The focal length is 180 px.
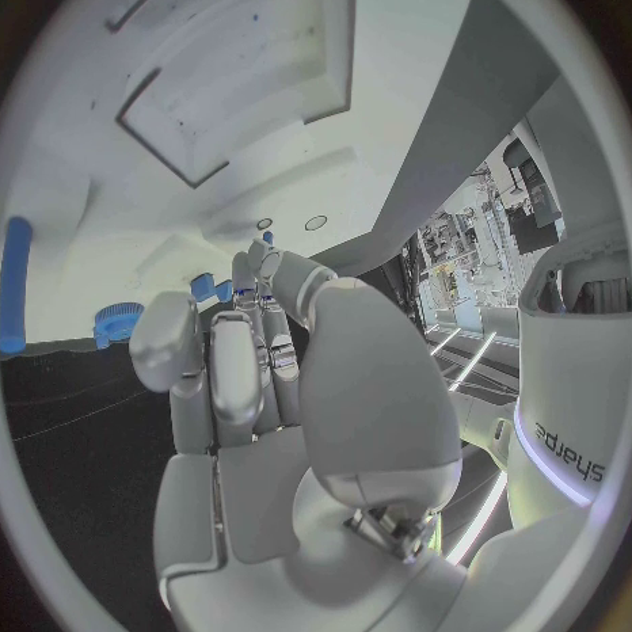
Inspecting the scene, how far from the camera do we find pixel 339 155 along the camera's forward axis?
0.097m

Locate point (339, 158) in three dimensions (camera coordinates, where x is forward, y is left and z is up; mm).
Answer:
(99, -15, 79)

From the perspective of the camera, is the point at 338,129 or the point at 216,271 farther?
the point at 216,271

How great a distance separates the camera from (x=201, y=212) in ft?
0.304

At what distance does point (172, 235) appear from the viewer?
9.6cm

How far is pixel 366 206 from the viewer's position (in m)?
0.179

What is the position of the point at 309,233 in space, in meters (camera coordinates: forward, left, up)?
(0.185, 0.006, 0.069)

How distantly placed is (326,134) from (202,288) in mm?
147

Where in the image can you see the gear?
[117, 319]

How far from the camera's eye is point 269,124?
0.049 meters

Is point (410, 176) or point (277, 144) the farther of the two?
point (410, 176)

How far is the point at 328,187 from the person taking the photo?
0.408 feet

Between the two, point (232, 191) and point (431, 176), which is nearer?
point (232, 191)

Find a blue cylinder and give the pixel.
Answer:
(14, 282)

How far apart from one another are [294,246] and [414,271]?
0.575 metres

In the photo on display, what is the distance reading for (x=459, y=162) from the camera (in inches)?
5.44

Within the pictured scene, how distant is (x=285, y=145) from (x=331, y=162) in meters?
0.036

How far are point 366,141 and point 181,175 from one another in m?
0.102

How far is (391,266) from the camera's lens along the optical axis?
2.260ft
